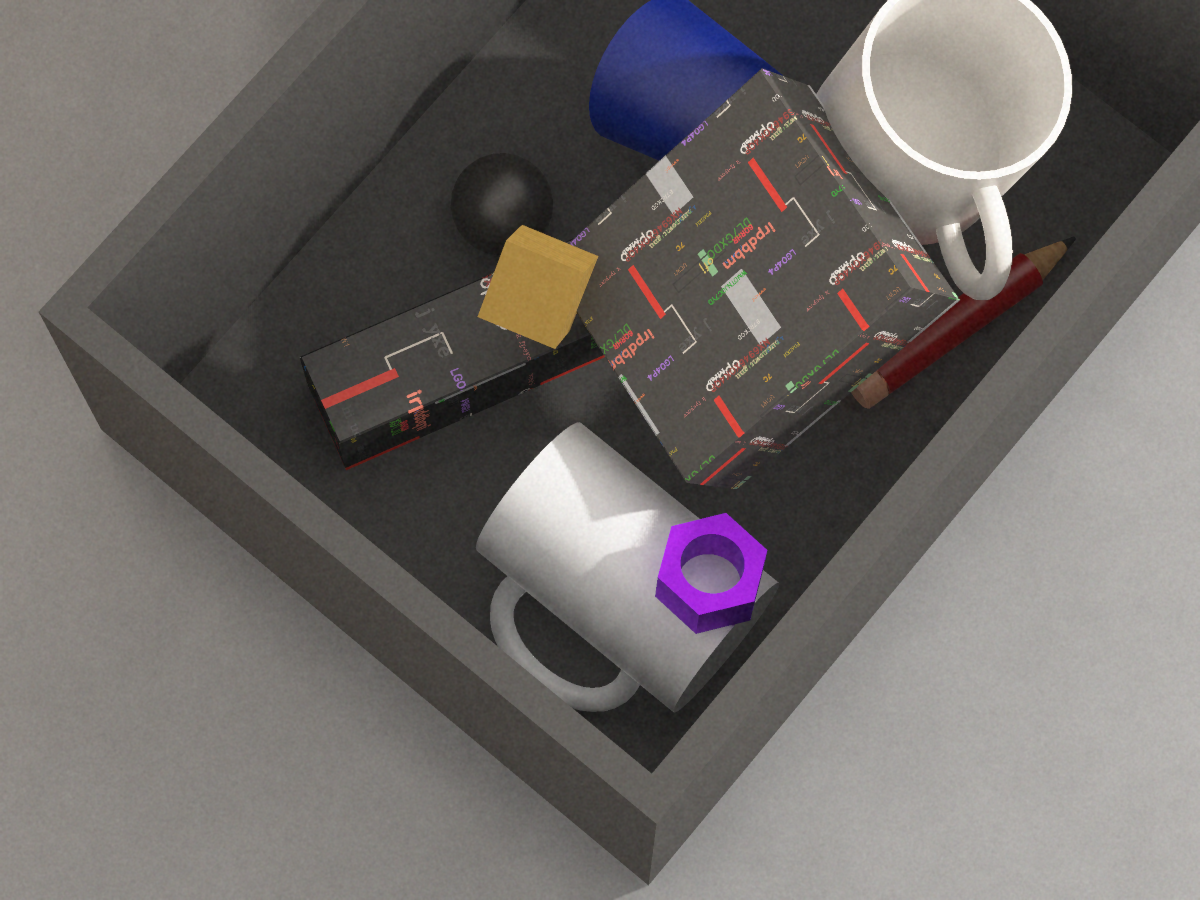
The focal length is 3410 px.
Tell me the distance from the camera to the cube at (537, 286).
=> 132cm
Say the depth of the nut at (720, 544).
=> 134cm
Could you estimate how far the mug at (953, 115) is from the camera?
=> 139cm
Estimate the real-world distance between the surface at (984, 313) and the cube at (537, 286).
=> 22cm
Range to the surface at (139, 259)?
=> 129cm
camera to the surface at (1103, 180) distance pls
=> 147cm
